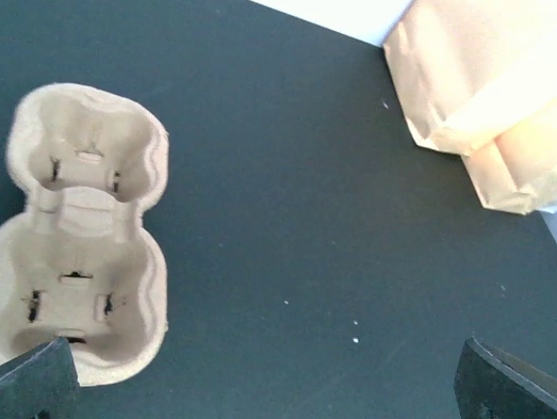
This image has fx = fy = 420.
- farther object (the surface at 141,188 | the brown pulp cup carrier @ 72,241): the surface at 141,188
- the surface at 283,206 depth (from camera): 430mm
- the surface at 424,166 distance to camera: 612mm
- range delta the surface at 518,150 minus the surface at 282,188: 165mm
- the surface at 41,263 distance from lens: 269mm
